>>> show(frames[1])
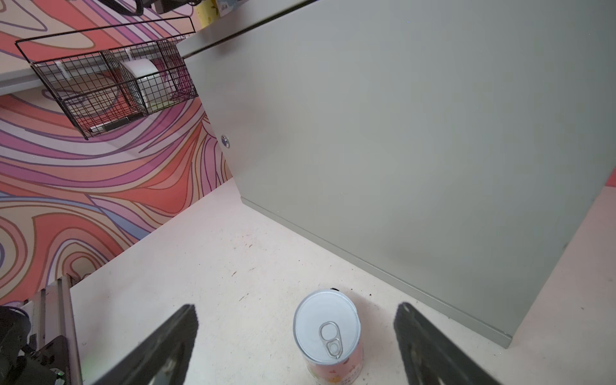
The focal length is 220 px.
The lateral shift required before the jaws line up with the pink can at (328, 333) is 37 mm to the right.
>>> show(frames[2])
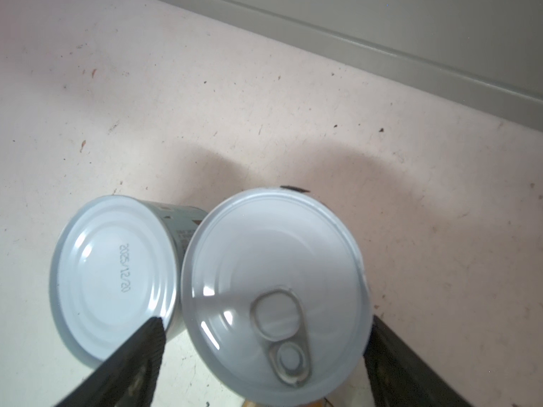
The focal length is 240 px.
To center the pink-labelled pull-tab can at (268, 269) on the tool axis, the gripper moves 3 mm to the right and 20 mm up.
